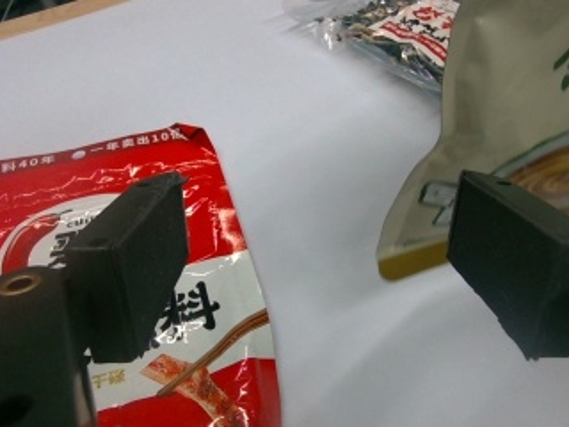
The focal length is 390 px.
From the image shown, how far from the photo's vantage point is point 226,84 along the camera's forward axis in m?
0.291

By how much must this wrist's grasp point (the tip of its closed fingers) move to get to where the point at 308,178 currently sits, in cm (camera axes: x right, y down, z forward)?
(0.7, -1.7, 12.8)

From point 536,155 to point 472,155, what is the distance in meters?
0.025

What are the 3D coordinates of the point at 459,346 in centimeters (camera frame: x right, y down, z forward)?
(8.1, 6.1, 17.6)

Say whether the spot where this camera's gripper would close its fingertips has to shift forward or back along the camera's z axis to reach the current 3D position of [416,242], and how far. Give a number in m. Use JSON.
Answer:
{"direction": "forward", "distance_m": 0.045}

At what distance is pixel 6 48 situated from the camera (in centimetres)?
31.8

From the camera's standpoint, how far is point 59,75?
29.7 centimetres

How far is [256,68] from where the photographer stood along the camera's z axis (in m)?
0.304

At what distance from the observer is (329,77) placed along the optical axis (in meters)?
0.298

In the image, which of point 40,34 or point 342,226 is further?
point 40,34

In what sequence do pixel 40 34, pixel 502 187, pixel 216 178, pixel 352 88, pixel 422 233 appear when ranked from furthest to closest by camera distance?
pixel 40 34 > pixel 352 88 > pixel 216 178 > pixel 422 233 > pixel 502 187

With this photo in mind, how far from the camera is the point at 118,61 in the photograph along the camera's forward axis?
1.012ft

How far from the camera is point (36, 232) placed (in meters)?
0.205

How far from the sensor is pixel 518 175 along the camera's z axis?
0.435 feet

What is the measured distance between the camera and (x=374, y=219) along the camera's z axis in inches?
8.57

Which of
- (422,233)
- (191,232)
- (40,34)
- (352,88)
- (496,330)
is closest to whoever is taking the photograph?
(422,233)

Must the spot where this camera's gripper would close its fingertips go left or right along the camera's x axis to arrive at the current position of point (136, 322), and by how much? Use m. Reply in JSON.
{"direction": "left", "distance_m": 0.038}

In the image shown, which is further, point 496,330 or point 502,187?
point 496,330

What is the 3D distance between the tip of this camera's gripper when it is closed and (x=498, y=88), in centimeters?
6.6

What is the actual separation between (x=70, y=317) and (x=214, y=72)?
0.269 m

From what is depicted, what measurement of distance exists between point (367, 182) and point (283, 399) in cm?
13.2

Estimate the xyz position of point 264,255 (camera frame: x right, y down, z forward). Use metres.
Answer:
(-0.011, 0.022, 0.204)

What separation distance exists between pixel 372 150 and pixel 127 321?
0.205m

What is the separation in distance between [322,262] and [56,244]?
0.139 m

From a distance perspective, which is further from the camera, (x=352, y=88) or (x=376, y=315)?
(x=352, y=88)

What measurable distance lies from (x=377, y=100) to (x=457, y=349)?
18.1cm

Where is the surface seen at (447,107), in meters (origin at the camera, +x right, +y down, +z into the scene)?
(0.051, -0.033, 0.119)
